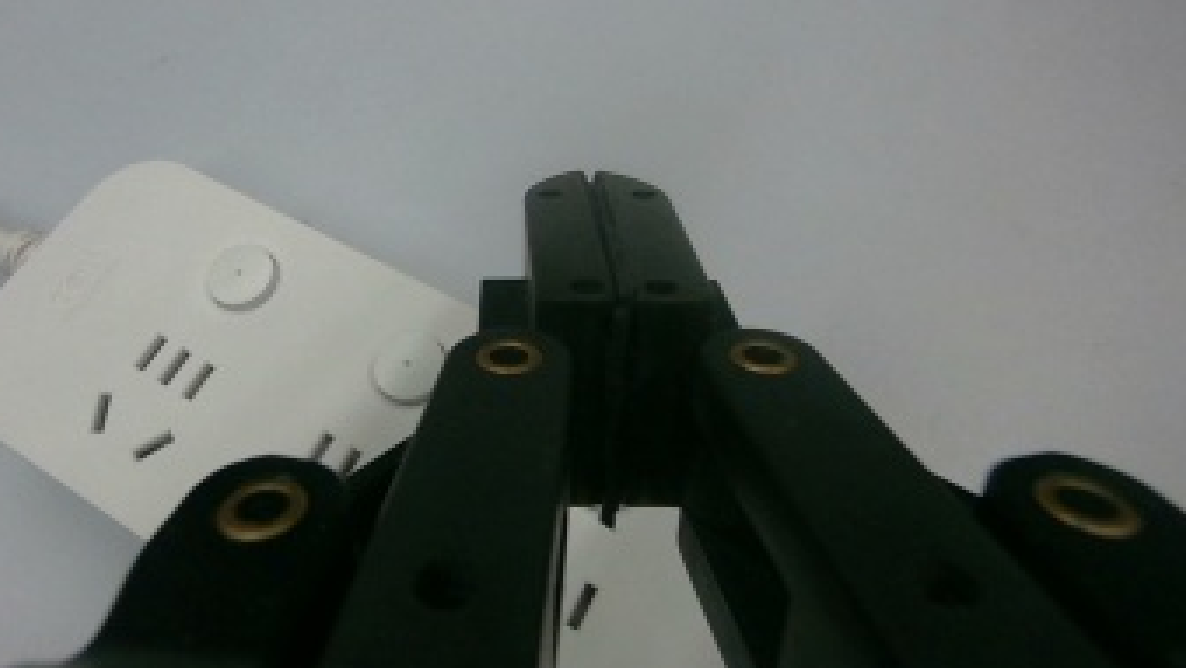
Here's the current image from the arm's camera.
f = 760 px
Moving the power strip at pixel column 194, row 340 away from the photo's centre by pulling: which side is the puller on, left or right?
Left
Would the power strip be on the left or right hand side of a person facing the camera head-on?
Right
